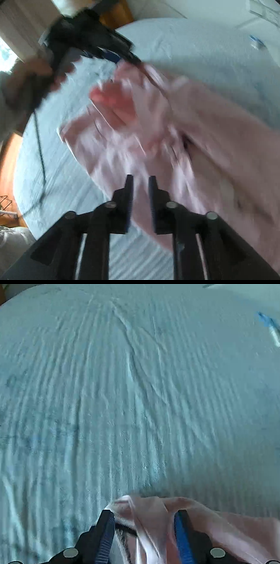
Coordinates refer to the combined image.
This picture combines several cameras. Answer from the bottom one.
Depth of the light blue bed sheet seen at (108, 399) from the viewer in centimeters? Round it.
around 18 centimeters

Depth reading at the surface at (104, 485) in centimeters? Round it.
around 15 centimeters

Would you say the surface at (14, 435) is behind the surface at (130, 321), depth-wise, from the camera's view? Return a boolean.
false

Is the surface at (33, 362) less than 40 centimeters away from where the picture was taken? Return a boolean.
true

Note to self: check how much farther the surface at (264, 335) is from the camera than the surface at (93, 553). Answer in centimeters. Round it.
around 23 centimeters

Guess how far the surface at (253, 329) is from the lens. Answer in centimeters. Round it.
around 29 centimeters

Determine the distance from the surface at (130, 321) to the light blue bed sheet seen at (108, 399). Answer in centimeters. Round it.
around 13 centimeters

